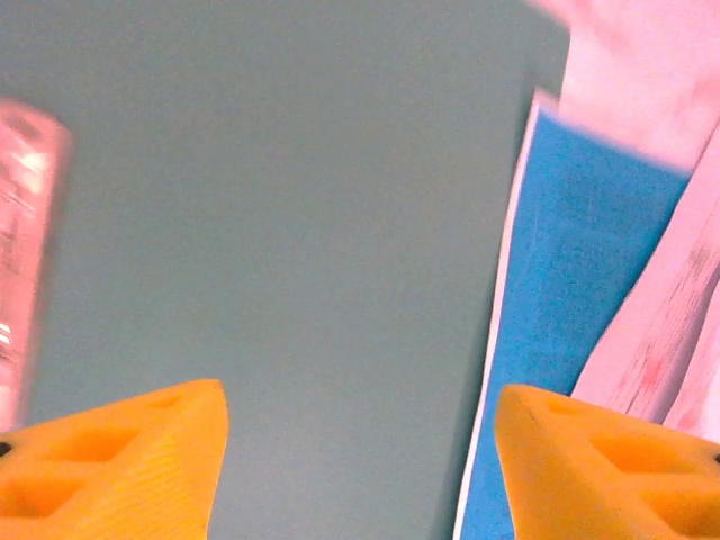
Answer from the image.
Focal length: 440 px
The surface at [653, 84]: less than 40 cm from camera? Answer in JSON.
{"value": true}
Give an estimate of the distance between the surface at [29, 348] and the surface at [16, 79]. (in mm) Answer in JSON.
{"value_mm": 83}
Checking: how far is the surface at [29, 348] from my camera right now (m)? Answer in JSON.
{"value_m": 0.140}
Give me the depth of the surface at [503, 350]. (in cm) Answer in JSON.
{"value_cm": 21.7}
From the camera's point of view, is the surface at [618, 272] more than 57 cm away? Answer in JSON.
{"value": false}
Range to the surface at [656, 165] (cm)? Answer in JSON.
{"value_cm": 24.9}
